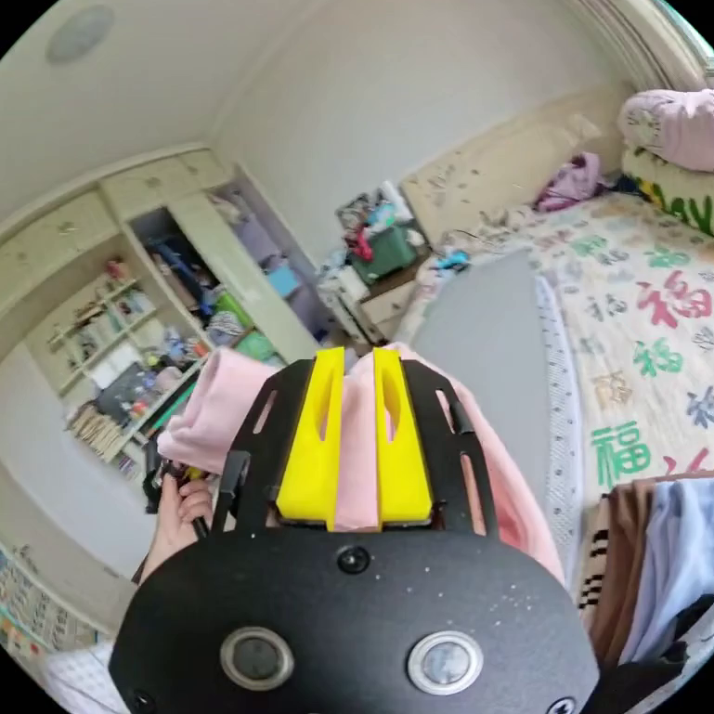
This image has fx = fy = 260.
Give me the range from the camera to pixel column 357, row 196. Reply in plain English.
299 cm.
Give me the range from the camera to pixel column 160, row 312. Reply in plain English.
303 cm.
Give me the range from the camera to pixel column 368, row 248. Reply in plain English.
284 cm.
Give me the range from the camera to pixel column 226, row 155. Reply in plain English.
323 cm.
Give me the range from the camera to pixel column 414, row 286. Reply in plain English.
243 cm.
Give me the range from the camera to pixel column 441, row 272. Reply in plain English.
213 cm.
Please tell me the depth of pixel column 165, row 214 as seen from the camera. Reply in plain English.
The camera is 280 cm from pixel column 165, row 214.
